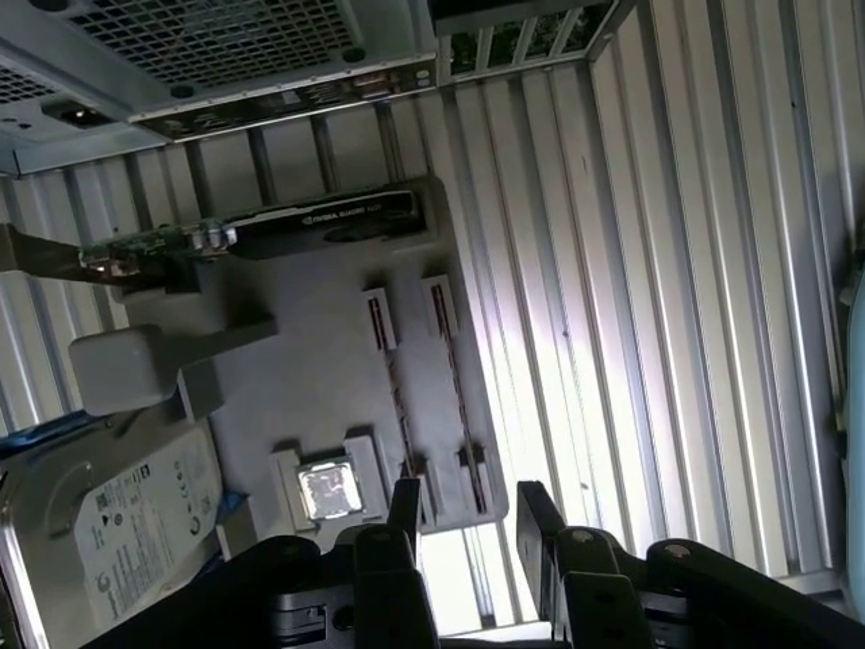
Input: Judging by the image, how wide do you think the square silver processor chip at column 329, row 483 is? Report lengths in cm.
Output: approx. 3.4 centimeters
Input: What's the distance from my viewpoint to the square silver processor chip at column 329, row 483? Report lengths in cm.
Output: approx. 32.0 centimeters
